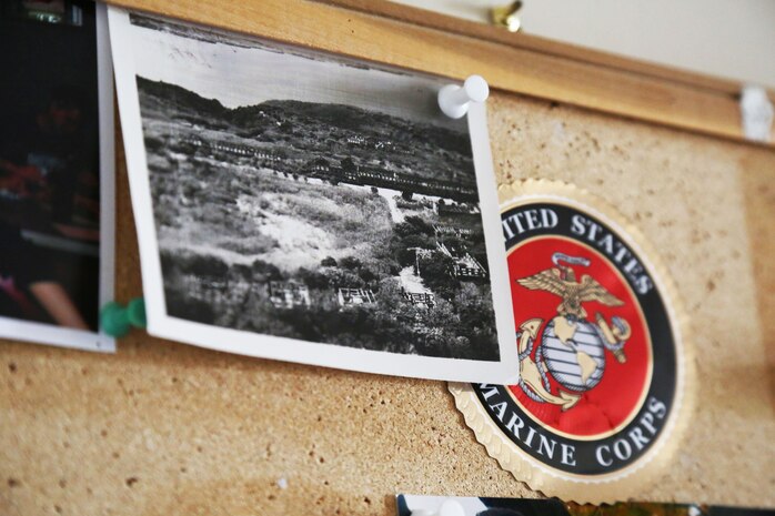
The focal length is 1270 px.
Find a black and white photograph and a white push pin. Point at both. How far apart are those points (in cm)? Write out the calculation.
Black and white photograph: at (310, 208), depth ≈ 37.5 cm
White push pin: at (462, 95), depth ≈ 40.2 cm
Gap in the image plane ≈ 5.9 cm
Depth gap = 40.2 - 37.5 = 2.7 cm
Total distance = √(gap in the image plane² + depth gap²) = √(5.9² + 2.7²) = 6.5 cm
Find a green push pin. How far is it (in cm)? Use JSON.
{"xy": [122, 317], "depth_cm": 34.8}
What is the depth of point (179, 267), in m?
0.348
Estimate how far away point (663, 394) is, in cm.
42.5
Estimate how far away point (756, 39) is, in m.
0.497
